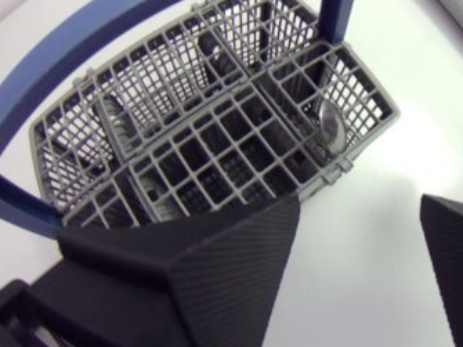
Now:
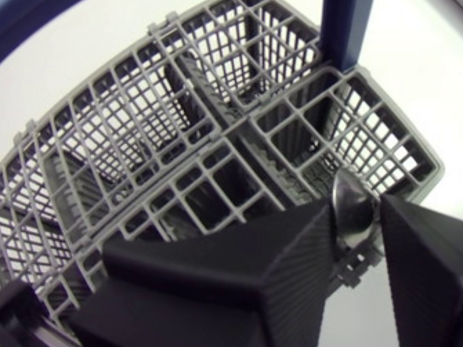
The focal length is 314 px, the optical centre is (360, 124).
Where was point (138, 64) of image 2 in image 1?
[183, 31]
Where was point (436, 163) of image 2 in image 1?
[393, 109]
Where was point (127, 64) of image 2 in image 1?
[174, 31]
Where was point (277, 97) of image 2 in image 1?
[284, 57]
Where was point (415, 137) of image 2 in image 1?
[380, 91]
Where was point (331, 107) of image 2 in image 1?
[321, 67]
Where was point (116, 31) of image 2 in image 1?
hidden
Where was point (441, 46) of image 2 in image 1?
[418, 35]
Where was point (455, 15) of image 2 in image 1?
[433, 10]
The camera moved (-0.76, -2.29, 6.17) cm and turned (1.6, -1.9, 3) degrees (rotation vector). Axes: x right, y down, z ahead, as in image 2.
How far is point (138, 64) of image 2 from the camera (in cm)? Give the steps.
In image 1: (183, 31)
Lens distortion: too large to triangulate
Depth ≈ 12.1 cm
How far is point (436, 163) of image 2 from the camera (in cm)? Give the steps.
In image 1: (393, 109)
Lens distortion: small
With the camera's turn undone = (393, 109) rotated by (-1.6, 1.9, -3) degrees = (403, 116)
Shift in y = 116 - 163 = -47 px
Pixels from centre = 116 - 124 = -8 px
Depth = (focal length * move down - pixels from centre * move ahead) / shift = (314 * (-2.29) - (-8) * 6.17) / (-47) = (-719.06 - (-49.36)) / (-47) = -669.7 / (-47) = 14.2 cm
